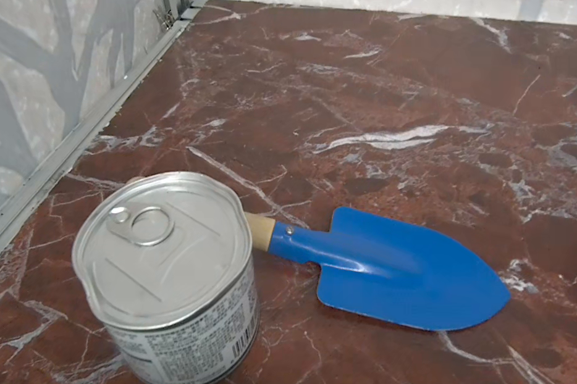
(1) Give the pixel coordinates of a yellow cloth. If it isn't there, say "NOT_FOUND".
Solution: NOT_FOUND
